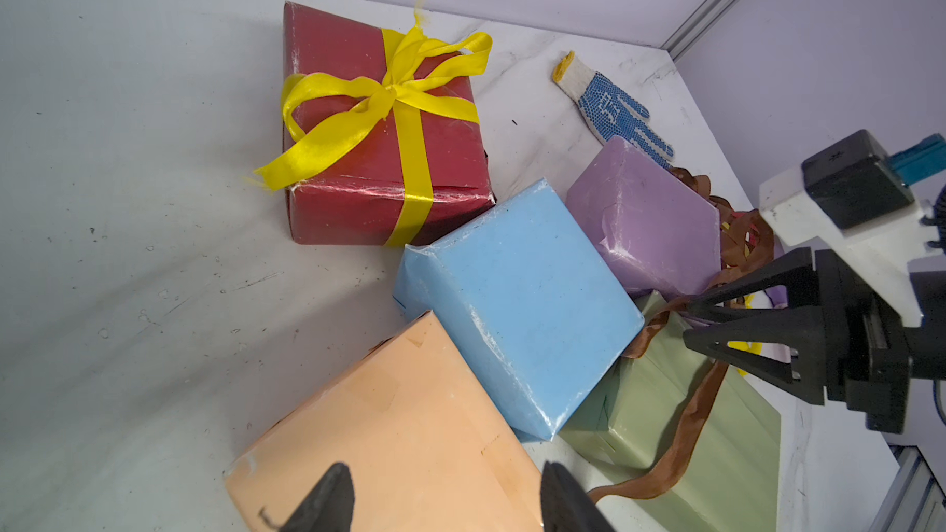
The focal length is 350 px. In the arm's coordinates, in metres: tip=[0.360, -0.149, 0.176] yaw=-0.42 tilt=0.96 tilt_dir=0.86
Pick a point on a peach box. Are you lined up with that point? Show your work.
Peach box: pixel (405, 462)
Spot straight below the gripper: (382, 472)
Error right in the picture ≈ 0.011 m
Error up in the picture ≈ 0.004 m
Picture right, in the arm's axes = (cos(yaw), sin(yaw)) = (cos(-0.42), sin(-0.42)) = (0.913, -0.408)
Picture up, in the arm's axes = (-sin(yaw), cos(yaw)) = (0.408, 0.913)
Move = error right × picture right + error up × picture up = 0.011 × (0.913, -0.408) + 0.004 × (0.408, 0.913) = (0.012, -0.001) m
Goal = tip + move = (0.360, -0.149) + (0.012, -0.001) = (0.372, -0.150) m
Distance to move = √(0.012² + (-0.001)²) = 0.012 m
Lined up (within 0.02 m)? 0.012 < 0.02, so yes
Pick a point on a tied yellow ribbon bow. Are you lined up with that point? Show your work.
Tied yellow ribbon bow: pixel (389, 94)
Spot straight below the gripper: (382, 472)
Error right in the picture ≈ -0.019 m
Error up in the picture ≈ 0.205 m
Picture right, in the arm's axes = (cos(yaw), sin(yaw)) = (cos(-0.42), sin(-0.42)) = (0.913, -0.408)
Picture up, in the arm's axes = (-sin(yaw), cos(yaw)) = (0.408, 0.913)
Move = error right × picture right + error up × picture up = -0.019 × (0.913, -0.408) + 0.205 × (0.408, 0.913) = (0.066, 0.195) m
Goal = tip + move = (0.360, -0.149) + (0.066, 0.195) = (0.426, 0.046) m
Distance to move = √(0.066² + 0.195²) = 0.206 m
Lined up (within 0.02 m)? 0.206 ≥ 0.02, so no
